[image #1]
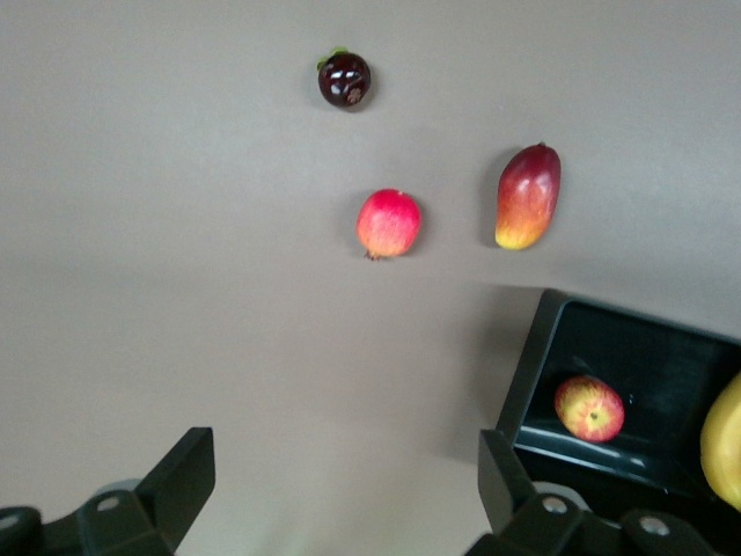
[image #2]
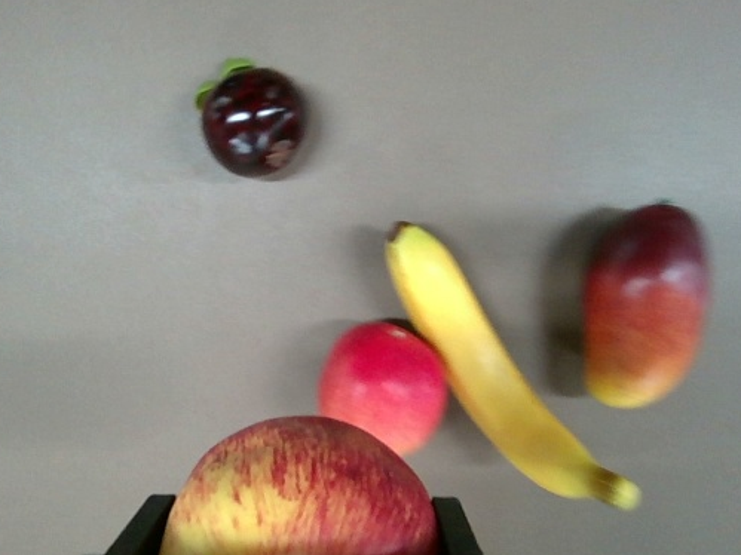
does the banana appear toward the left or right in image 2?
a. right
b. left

a

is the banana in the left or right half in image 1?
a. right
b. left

a

